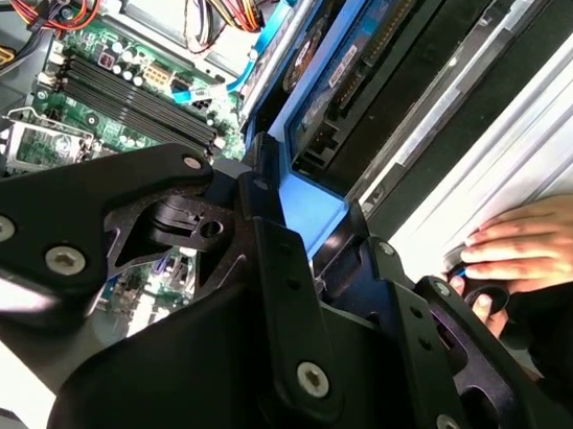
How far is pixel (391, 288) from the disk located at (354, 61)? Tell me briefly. roughly 7.7 cm
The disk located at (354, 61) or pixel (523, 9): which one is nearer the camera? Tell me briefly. The disk located at (354, 61) is closer to the camera.
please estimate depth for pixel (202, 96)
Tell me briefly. 29.2 cm.
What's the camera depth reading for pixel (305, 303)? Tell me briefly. The camera is 8.0 cm from pixel (305, 303).
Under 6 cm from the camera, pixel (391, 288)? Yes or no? No.
